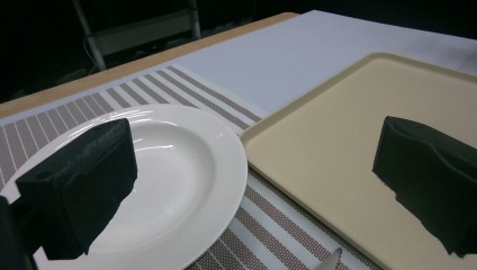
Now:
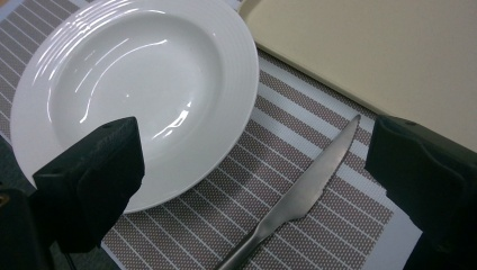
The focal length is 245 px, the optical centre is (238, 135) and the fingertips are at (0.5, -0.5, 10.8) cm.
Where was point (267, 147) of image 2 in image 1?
[240, 265]
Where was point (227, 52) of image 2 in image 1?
[222, 164]
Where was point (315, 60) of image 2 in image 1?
[301, 187]
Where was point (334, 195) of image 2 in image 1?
out of view
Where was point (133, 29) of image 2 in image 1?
[148, 133]
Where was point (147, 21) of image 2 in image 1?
[162, 129]
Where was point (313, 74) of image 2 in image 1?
[297, 199]
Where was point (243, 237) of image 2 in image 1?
out of view
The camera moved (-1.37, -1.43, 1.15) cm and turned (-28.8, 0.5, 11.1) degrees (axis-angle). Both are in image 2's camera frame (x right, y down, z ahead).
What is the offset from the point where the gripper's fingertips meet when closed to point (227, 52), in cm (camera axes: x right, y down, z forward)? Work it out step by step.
Match in image 1: (222, 164)
Lens distortion: small
Without the rotation = (222, 164) rotated by (28.8, -0.5, -11.1) degrees = (212, 40)
Parallax in x = 212 − 227 = -15 px
Pixels from centre = 212 − 238 = -26 px
Depth = (focal length × move right − pixels from centre × move ahead) / parallax = (245 × (-1.37) − (-26) × 1.15) / (-15) = (-335.65 − (-29.9)) / (-15) = -305.75 / (-15) = 20.4 cm
Right of the camera = (x − centre x) × depth / focal length = (227 − 238) × 20.4 / 245 = -0.9 cm
Down from the camera = (y − centre y) × depth / focal length = (52 − 135) × 20.4 / 245 = -6.9 cm
Offset = (right, down, depth) − fingertips = (-0.9, -6.9, 20.4) − (0.5, -0.5, 10.8) = (-1.4, -6.4, 9.6) cm
Is that point where the fingertips would close? no
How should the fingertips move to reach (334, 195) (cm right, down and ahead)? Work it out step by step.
Match in image 1: out of view, so can't triangulate
Depth ≈ 18.6 cm
Right of the camera = (x − centre x) × depth / focal length = (334 − 238) × 18.6 / 245 = 7.3 cm
Down from the camera = (y − centre y) × depth / focal length = (195 − 135) × 18.6 / 245 = 4.6 cm
Offset = (right, down, depth) − fingertips = (7.3, 4.6, 18.6) − (0.5, -0.5, 10.8) = (6.8, 5.1, 7.8) cm
Is that point where the fingertips would close? no
